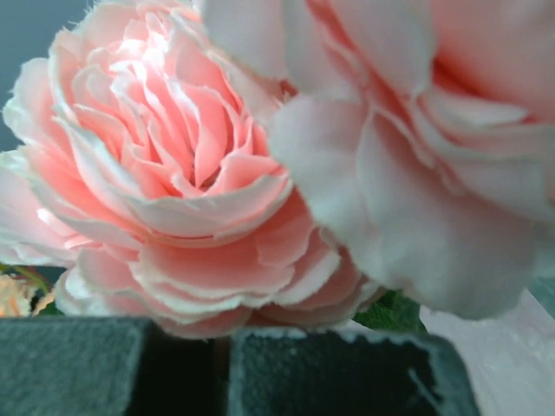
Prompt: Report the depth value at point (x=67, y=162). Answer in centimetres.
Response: ~7.8 cm

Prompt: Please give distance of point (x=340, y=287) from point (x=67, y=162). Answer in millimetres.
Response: ~63 mm

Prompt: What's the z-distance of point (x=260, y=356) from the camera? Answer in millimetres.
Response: ~32 mm

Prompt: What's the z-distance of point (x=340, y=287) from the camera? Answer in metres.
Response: ~0.074 m

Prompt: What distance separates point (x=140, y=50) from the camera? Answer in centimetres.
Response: ~8.2 cm

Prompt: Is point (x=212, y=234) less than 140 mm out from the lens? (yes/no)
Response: Yes

